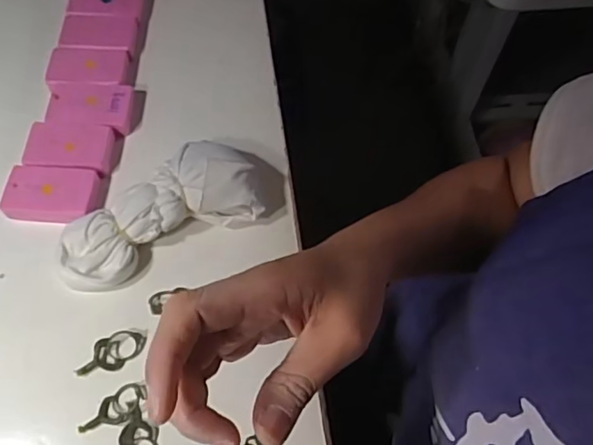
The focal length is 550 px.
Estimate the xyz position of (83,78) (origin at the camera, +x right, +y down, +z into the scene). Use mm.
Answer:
(-193, -131, 503)

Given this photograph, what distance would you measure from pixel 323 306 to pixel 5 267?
29.8 centimetres

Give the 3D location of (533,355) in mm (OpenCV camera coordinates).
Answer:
(118, 66, 276)

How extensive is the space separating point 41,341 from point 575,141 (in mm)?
393

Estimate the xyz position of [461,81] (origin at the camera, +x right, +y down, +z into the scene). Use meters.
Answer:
(0.324, -0.278, 1.092)

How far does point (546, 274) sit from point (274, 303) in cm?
14.5

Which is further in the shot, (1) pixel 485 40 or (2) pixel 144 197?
(1) pixel 485 40

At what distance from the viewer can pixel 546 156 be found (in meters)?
0.365

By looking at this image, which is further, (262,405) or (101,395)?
(101,395)

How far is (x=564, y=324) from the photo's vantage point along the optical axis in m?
0.268

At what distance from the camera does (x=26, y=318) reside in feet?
1.368

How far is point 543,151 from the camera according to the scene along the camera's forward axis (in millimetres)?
370

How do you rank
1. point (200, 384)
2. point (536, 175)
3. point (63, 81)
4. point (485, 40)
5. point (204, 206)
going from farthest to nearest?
point (485, 40), point (63, 81), point (204, 206), point (536, 175), point (200, 384)

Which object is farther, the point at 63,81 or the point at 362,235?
the point at 63,81

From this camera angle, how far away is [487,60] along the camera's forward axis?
3.277 feet

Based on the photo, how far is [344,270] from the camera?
0.262 meters

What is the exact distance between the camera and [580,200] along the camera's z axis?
11.09 inches

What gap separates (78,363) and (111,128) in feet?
0.651

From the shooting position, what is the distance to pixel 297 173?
4.197ft

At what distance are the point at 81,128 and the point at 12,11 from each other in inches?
8.13

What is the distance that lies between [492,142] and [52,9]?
3.093 ft

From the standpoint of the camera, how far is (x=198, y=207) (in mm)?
423

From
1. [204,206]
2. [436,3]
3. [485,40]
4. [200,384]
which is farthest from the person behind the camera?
[436,3]
